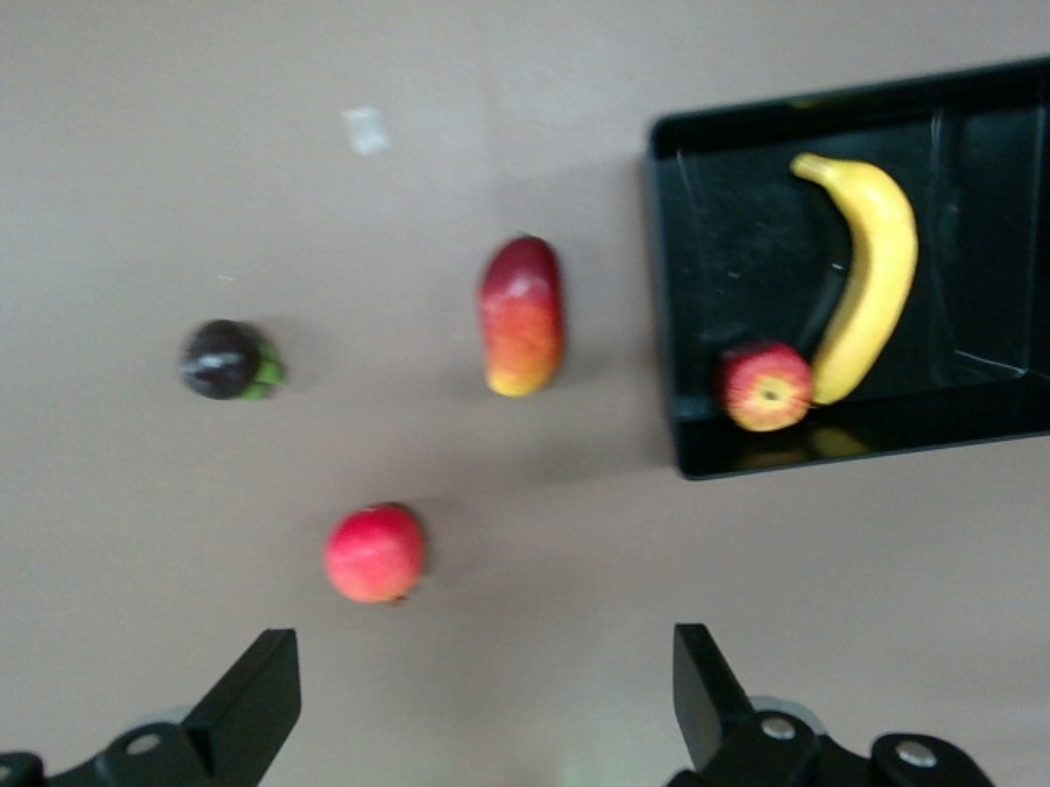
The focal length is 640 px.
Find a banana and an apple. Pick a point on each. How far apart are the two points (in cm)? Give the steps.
Banana: pixel (870, 197), depth ≈ 45.5 cm
Apple: pixel (763, 381), depth ≈ 46.3 cm
Gap in the image plane ≈ 15.2 cm
Depth gap = 46.3 − 45.5 = 0.8 cm
Distance = √(gap in the image plane² + depth gap²) = √(15.2² + 0.8²) = 15.2 cm
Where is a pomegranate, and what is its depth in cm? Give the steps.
Location: (378, 550)
Edge pixels: (325, 553), (424, 553)
Size in the image = 424 − 325 = 99 px
True size ≈ 7.8 cm
Depth = focal length × true size / size in the image = 640 × 7.8 / 99 = 50.4 cm
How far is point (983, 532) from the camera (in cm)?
55.8
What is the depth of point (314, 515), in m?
0.56
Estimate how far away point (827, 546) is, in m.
0.56
